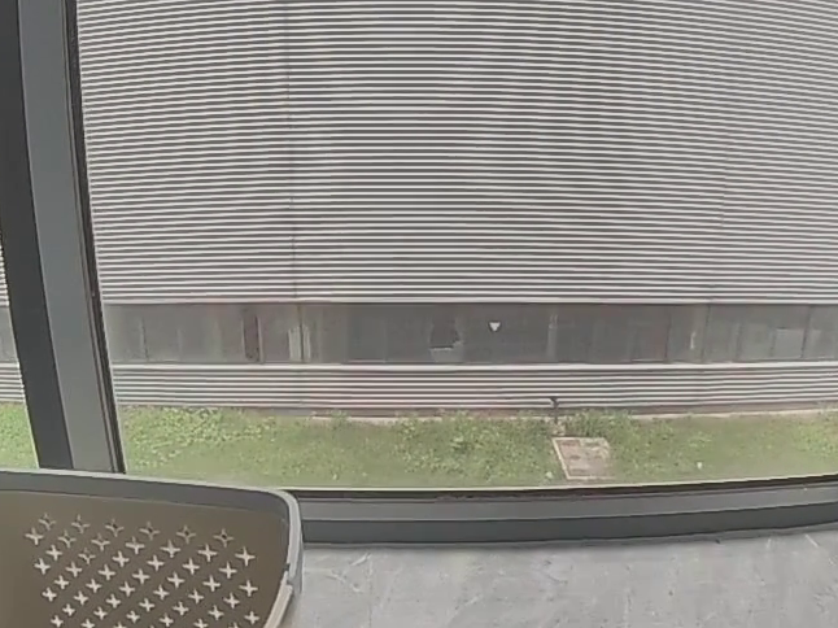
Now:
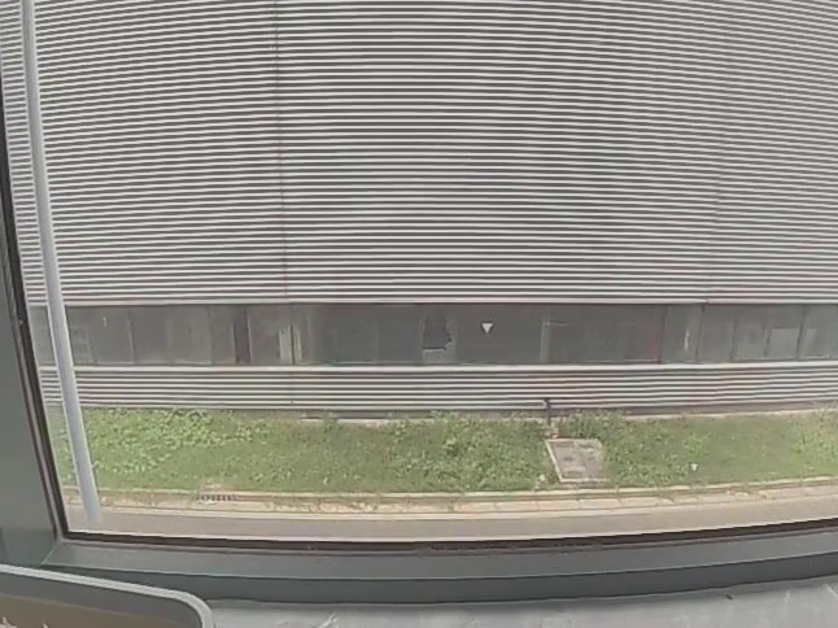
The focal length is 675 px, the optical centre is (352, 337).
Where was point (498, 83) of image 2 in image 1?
[513, 90]
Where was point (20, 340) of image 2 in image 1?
[92, 322]
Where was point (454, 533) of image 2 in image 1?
[473, 484]
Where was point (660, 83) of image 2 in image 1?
[651, 91]
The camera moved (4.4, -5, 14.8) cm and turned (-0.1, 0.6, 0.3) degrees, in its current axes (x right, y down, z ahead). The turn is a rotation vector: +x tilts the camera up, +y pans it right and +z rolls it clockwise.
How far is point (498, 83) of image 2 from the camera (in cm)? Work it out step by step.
Match in image 1: (513, 90)
Lens distortion: too large to triangulate
Estimated depth ≈ 81.4 cm
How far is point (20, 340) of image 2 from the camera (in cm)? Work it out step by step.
Match in image 1: (92, 322)
Lens distortion: too large to triangulate
Estimated depth ≈ 93.4 cm
